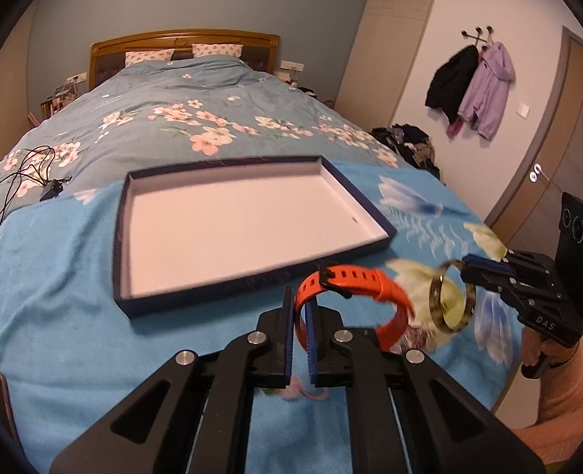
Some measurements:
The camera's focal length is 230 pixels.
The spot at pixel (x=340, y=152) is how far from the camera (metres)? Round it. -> 0.68 m
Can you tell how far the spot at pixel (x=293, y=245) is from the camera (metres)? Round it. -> 0.25 m
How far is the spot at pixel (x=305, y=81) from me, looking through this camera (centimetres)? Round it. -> 210 cm
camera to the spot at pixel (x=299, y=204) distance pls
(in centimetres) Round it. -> 31 cm
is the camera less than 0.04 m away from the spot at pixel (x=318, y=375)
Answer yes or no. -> no
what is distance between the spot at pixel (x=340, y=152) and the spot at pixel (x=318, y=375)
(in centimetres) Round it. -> 70 cm
